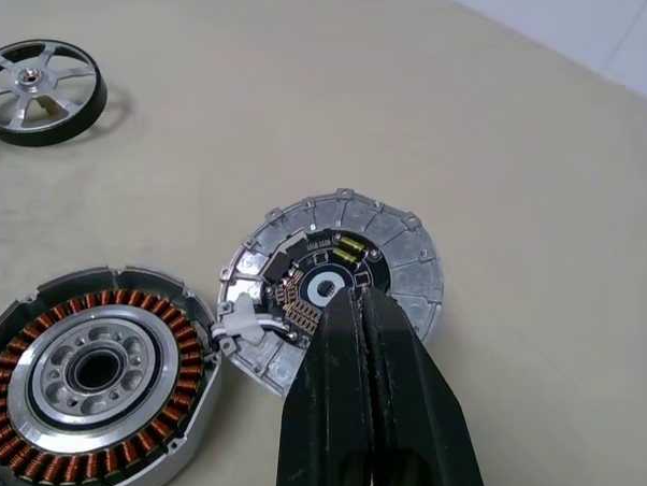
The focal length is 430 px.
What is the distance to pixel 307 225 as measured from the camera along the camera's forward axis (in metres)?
0.18

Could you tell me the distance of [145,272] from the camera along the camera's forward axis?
0.566 ft

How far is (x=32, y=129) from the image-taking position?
254 millimetres

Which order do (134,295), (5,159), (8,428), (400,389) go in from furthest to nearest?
(5,159)
(134,295)
(8,428)
(400,389)

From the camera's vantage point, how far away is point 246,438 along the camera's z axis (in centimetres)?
16.0

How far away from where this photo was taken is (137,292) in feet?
0.56

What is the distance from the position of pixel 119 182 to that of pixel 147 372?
0.15 metres

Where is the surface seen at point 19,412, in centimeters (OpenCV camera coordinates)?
(-9.9, 5.5, 13.4)

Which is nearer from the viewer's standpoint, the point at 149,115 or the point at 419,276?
the point at 419,276

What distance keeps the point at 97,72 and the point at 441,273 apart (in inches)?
10.68

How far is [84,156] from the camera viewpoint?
0.26 metres

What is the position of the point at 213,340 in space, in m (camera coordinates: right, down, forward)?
(-0.042, 0.037, 0.160)

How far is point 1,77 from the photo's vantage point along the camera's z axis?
0.923ft

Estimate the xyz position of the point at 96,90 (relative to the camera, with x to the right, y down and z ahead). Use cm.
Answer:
(-15.3, -10.2, 27.6)

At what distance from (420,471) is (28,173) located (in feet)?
0.91

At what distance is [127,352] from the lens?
0.15 metres

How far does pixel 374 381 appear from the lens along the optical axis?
0.07m

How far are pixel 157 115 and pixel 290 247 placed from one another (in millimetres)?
189

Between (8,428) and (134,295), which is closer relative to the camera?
(8,428)

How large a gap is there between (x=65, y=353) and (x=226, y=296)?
2.40 inches

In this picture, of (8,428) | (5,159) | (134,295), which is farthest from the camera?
(5,159)

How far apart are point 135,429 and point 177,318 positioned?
0.04 metres

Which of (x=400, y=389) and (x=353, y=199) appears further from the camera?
(x=353, y=199)
